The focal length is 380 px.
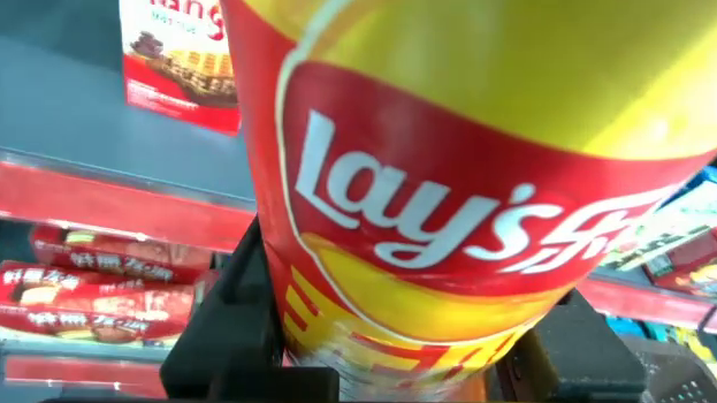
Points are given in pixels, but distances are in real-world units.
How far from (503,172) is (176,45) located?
0.304 meters

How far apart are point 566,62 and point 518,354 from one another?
71 mm

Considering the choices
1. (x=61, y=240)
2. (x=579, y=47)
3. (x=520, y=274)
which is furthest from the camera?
(x=61, y=240)

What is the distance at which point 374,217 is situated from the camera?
0.165 ft

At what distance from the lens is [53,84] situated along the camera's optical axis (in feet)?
0.989

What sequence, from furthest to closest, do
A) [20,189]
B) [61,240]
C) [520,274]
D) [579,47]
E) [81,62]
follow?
1. [61,240]
2. [81,62]
3. [20,189]
4. [520,274]
5. [579,47]

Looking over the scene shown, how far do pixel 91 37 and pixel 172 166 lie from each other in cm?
17.4

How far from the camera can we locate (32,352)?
513 millimetres

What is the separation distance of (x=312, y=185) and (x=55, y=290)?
57.7cm

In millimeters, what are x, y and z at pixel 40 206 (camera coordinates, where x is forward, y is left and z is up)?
(271, 230, -4)

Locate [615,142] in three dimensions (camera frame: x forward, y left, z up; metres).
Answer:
(0.039, -0.026, 0.006)

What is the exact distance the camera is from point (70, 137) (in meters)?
0.276

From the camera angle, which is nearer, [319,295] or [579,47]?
[579,47]

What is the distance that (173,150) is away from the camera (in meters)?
0.304

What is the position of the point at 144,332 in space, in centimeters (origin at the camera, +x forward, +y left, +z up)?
(51.5, 29.4, -18.0)

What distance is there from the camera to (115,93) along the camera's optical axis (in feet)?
1.046

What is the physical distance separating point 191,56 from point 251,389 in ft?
0.926

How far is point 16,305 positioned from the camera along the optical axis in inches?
17.88

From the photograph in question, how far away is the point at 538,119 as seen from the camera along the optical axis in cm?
3.8

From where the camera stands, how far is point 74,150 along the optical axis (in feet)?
0.888

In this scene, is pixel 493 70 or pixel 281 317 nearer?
pixel 493 70

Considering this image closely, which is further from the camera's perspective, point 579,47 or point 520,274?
point 520,274

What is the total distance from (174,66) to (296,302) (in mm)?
282
